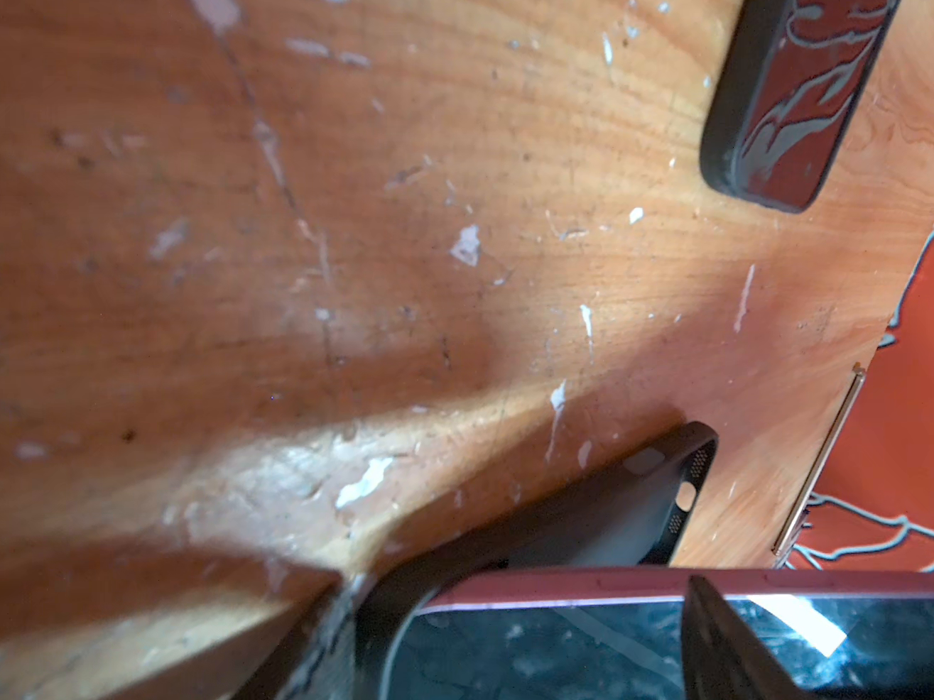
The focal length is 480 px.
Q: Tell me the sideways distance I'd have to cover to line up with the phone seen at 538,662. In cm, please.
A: 0.7 right
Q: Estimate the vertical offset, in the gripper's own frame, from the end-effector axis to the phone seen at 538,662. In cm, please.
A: 2.3 down
